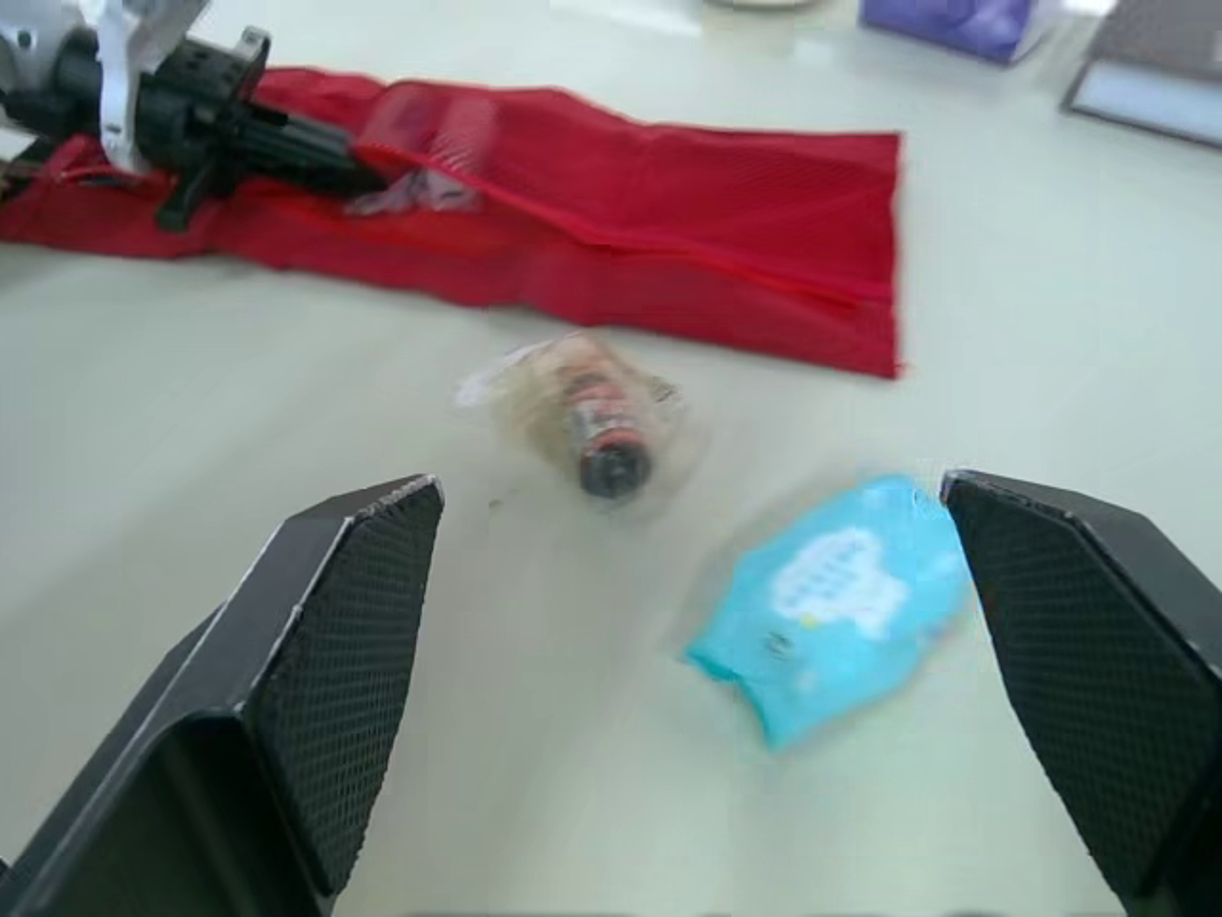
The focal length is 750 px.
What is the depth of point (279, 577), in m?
0.068
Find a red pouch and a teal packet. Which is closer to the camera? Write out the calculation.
Red pouch: pixel (745, 239), depth ≈ 35.3 cm
Teal packet: pixel (829, 616), depth ≈ 21.3 cm
Comparison: 21.3 < 35.3
Answer: teal packet
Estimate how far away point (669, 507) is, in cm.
25.9
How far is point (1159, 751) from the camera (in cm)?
6.2
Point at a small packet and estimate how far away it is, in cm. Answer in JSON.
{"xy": [608, 425], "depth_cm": 27.2}
